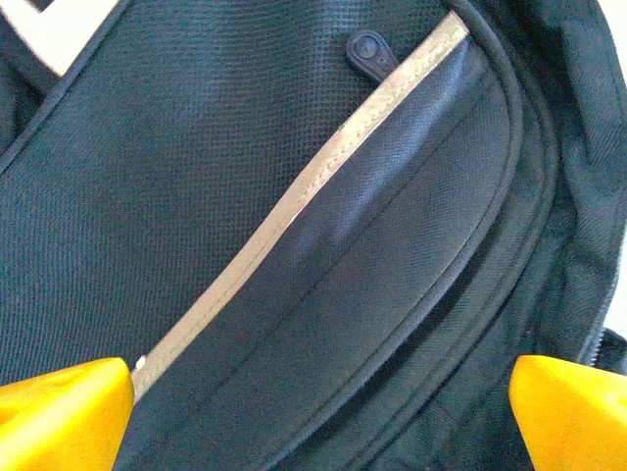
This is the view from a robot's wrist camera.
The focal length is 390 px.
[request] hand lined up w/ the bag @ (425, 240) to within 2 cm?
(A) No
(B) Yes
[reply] (A) No
